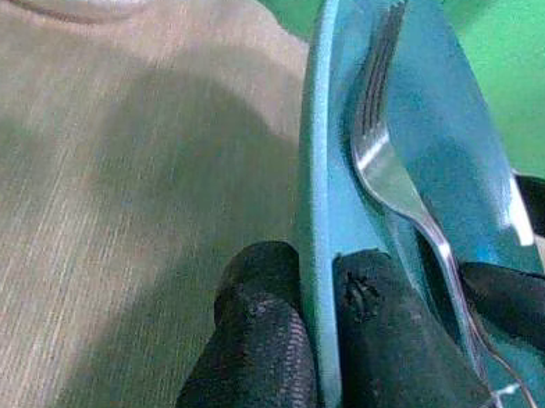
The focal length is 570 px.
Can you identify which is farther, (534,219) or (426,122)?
(534,219)

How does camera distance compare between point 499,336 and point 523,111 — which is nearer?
point 499,336

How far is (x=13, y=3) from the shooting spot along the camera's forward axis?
19.8 cm

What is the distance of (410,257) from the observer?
0.20 metres

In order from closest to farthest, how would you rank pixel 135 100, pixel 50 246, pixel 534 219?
pixel 50 246 < pixel 135 100 < pixel 534 219

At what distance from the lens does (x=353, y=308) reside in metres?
0.07

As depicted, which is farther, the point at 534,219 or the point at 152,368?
the point at 534,219

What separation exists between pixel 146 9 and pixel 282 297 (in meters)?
0.21

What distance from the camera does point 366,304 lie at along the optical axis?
7.2 centimetres

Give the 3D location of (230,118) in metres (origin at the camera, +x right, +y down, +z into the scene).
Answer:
(-0.018, -0.035, 0.237)

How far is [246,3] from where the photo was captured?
1.011ft

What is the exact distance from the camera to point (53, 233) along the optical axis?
152 millimetres

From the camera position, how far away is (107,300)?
149 millimetres

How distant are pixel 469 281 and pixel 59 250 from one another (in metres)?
0.16

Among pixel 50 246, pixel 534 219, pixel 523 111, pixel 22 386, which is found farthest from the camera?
pixel 523 111

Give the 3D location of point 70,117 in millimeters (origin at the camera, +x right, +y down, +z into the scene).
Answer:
(-67, -28, 186)

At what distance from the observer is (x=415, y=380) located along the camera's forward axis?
0.06 m

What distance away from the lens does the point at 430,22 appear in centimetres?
19.6

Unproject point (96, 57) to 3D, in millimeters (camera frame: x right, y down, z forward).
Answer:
(-65, -54, 211)

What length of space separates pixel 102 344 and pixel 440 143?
149 mm

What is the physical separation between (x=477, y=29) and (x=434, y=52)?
15.5 cm

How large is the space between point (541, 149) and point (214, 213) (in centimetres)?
31.1
